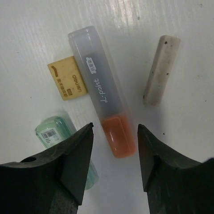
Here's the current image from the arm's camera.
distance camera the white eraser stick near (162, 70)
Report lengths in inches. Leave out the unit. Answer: 5.0
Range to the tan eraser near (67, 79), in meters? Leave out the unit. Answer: 0.142
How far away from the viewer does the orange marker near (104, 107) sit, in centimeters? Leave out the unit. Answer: 14.7
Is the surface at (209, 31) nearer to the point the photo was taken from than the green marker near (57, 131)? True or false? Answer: True
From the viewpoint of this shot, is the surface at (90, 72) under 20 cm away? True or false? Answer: True
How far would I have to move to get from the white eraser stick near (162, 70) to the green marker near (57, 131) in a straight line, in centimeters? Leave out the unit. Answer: 10.3
